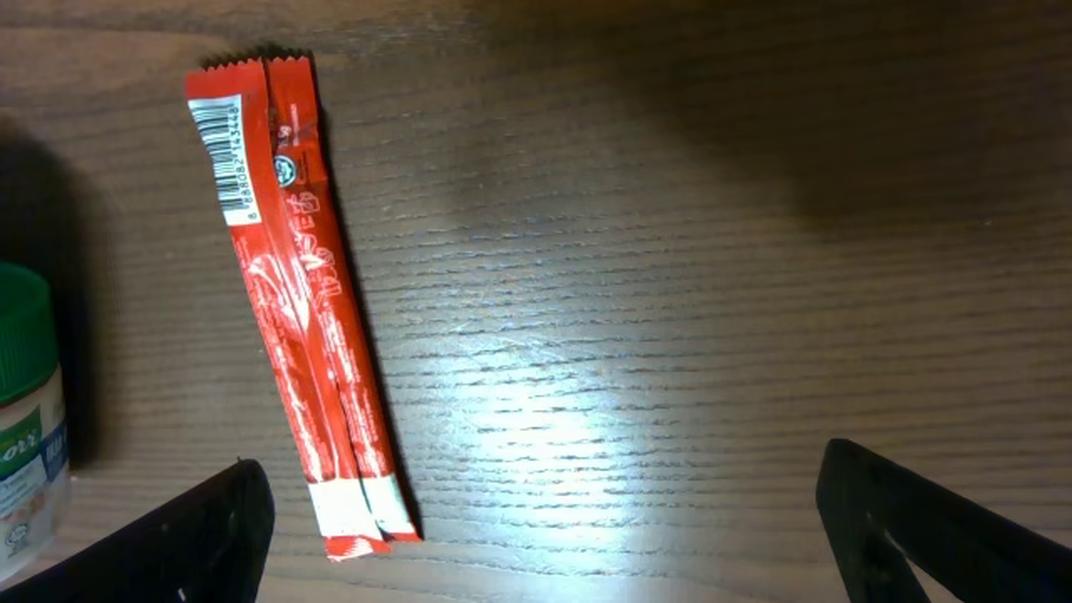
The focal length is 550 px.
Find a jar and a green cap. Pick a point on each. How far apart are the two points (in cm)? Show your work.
Jar: pixel (36, 474), depth ~ 15.9 cm
Green cap: pixel (27, 332), depth ~ 15.1 cm
Gap in the image plane ~ 4.3 cm
Depth gap = 15.9 - 15.1 = 0.8 cm
Distance = sqrt(gap in the image plane**2 + depth gap**2) = sqrt(4.3**2 + 0.8**2) = 4.4 cm
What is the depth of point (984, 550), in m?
0.06
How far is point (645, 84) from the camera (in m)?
0.13
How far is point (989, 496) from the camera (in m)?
0.16
